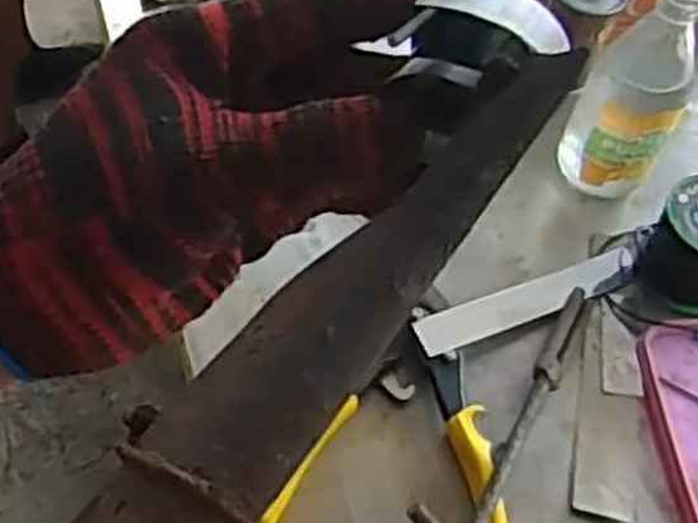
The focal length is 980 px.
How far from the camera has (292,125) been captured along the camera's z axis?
0.843 ft

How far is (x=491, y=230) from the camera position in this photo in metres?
0.703

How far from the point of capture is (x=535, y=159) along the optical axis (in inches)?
29.76

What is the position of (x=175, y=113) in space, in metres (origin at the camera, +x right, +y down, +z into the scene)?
(-0.047, -0.040, 0.264)

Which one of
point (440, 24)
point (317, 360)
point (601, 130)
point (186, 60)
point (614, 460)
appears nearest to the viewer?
point (317, 360)

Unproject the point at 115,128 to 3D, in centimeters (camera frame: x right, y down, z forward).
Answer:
(-6.4, -3.6, 26.3)

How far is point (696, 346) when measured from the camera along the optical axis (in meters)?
0.659

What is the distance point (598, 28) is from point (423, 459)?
356 millimetres

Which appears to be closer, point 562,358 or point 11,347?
point 11,347

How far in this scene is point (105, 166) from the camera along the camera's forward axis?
0.837ft

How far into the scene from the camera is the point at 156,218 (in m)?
0.255

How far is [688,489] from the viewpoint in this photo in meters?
0.602

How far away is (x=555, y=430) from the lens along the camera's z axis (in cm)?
61.8

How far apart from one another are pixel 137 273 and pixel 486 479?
1.174ft

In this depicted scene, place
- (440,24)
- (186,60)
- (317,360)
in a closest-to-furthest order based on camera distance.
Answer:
(317,360), (440,24), (186,60)

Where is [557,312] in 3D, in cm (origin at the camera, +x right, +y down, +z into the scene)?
(13.8, 3.4, 65.8)

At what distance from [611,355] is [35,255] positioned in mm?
470

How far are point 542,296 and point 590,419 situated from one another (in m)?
0.089

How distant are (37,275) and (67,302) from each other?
0.43 inches

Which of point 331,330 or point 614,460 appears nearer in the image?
point 331,330

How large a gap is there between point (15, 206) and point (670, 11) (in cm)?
48.9

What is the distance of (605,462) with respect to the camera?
60.3 centimetres

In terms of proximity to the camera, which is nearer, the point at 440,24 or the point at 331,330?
the point at 331,330
